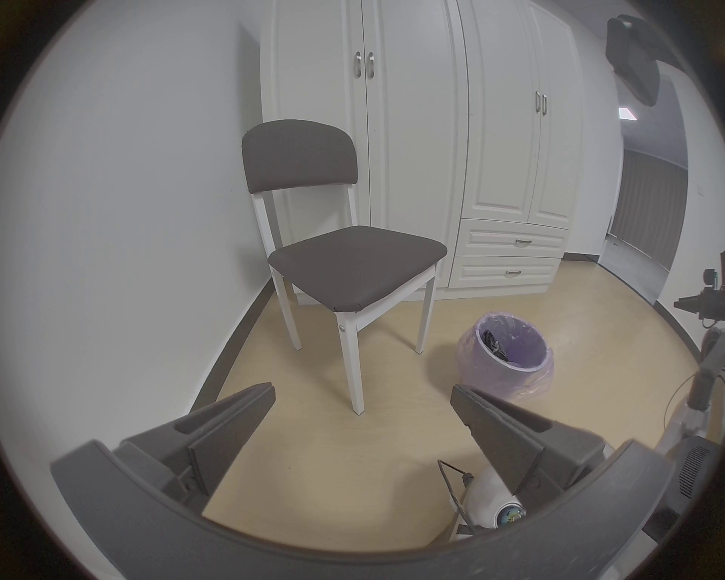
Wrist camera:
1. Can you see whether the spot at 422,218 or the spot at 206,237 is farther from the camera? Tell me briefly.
Looks like the spot at 422,218.
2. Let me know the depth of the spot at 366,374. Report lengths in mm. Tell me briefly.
674 millimeters from the camera.
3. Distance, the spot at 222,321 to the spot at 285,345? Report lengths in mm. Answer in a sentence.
The distance is about 280 millimeters.
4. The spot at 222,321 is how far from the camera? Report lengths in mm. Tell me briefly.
Maybe 677 millimeters.
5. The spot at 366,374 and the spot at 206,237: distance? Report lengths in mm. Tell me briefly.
Estimated: 777 millimeters.
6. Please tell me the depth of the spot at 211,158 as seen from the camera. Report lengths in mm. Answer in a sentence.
It's about 557 millimeters away.
